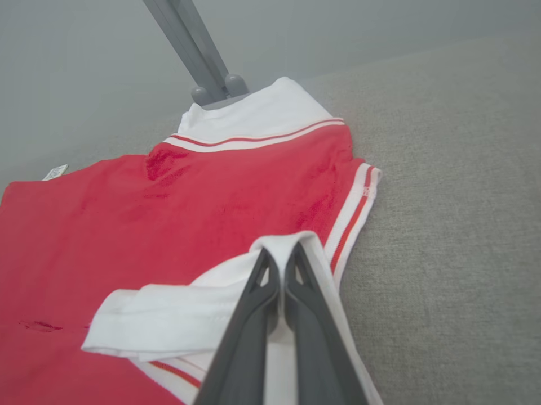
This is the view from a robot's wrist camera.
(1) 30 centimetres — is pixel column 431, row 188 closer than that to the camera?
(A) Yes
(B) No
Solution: A
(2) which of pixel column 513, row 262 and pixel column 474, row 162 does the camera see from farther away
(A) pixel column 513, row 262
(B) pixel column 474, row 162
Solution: B
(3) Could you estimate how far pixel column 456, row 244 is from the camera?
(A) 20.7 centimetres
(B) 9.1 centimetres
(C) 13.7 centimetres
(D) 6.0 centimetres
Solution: C
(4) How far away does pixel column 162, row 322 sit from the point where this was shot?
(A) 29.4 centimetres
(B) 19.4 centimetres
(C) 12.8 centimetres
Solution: C
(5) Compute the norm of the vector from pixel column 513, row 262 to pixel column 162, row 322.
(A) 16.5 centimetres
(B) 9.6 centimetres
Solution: A
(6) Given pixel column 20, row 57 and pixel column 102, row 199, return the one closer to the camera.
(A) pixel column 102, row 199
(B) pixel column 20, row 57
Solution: A
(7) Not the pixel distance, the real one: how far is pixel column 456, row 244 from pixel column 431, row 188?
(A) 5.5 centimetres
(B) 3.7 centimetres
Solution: B
